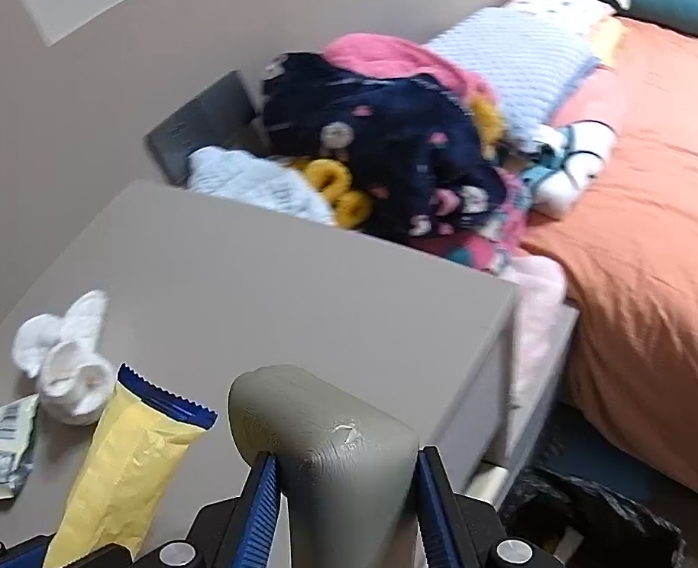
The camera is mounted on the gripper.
The distance between the lens and the grey L-shaped foam corner guard near [339, 469] is 10.0cm.
The distance between the lens and the wrapper near [125, 461] is 14.5cm.
As the crow flies, the grey L-shaped foam corner guard near [339, 469] to the spot at pixel [246, 469] is 17.8cm.
Of the two, the spot at pixel [527, 325] and the spot at pixel [246, 469], the farther is the spot at pixel [527, 325].
